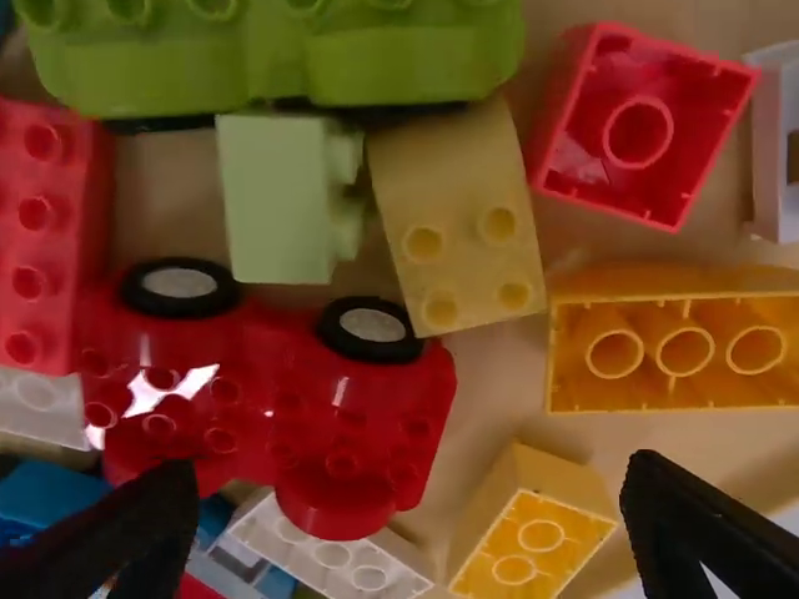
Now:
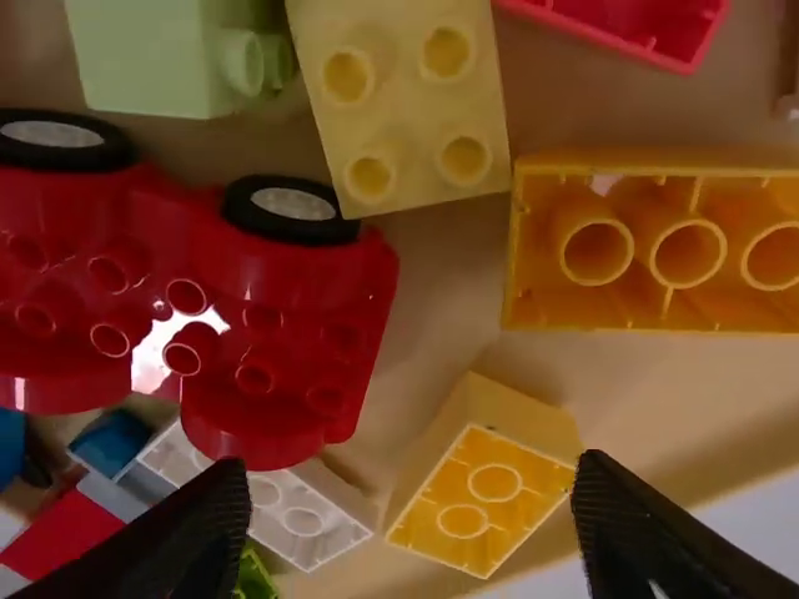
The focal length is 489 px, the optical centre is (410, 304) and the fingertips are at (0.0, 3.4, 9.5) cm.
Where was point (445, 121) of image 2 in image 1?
[497, 271]
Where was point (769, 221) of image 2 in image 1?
[745, 324]
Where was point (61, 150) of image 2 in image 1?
[190, 300]
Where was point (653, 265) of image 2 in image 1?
[659, 360]
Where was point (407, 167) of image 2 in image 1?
[469, 303]
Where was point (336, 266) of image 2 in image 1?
[411, 378]
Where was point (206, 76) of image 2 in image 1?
[327, 258]
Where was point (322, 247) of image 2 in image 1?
[400, 364]
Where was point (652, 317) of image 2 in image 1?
[661, 397]
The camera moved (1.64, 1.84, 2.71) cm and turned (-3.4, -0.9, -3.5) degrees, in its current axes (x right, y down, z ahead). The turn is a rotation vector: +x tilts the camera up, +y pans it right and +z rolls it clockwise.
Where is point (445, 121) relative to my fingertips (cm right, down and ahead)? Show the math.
Same point in image 1: (497, 271)
Lens distortion: small
Without the rotation = (497, 271) rotated by (3.4, 0.9, 3.5) degrees = (508, 247)
Parallax in y = 247 − 121 = 126 px
Pixels from centre = 247 − 304 = -57 px
Depth = (focal length × move down − pixels from centre × move ahead) / parallax = (489 × 1.84 − (-57) × 2.71) / 126 = (899.76 − (-154.47)) / 126 = 1054.23 / 126 = 8.4 cm
Right of the camera = (x − centre x) × depth / focal length = (445 − 410) × 8.4 / 489 = 0.6 cm
Down from the camera = (y − centre y) × depth / focal length = (121 − 304) × 8.4 / 489 = -3.1 cm
Offset = (right, down, depth) − fingertips = (0.6, -3.1, 8.4) − (0.0, 3.4, 9.5) = (0.6, -6.5, -1.1) cm
Would the fingertips close on that exact spot? no
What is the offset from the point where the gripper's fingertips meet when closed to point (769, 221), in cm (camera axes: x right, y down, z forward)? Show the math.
Same point in image 1: (745, 324)
Lens distortion: small
Without the rotation = (745, 324) rotated by (3.4, 0.9, 3.5) degrees = (755, 316)
Parallax in y = 316 − 221 = 95 px
Pixels from centre = 316 − 304 = 12 px
Depth = (focal length × move down − pixels from centre × move ahead) / parallax = (489 × 1.84 − 12 × 2.71) / 95 = (899.76 − 32.52) / 95 = 867.24 / 95 = 9.1 cm
Right of the camera = (x − centre x) × depth / focal length = (769 − 410) × 9.1 / 489 = 6.7 cm
Down from the camera = (y − centre y) × depth / focal length = (221 − 304) × 9.1 / 489 = -1.5 cm
Offset = (right, down, depth) − fingertips = (6.7, -1.5, 9.1) − (0.0, 3.4, 9.5) = (6.7, -4.9, -0.4) cm
Would the fingertips close on that exact spot? no
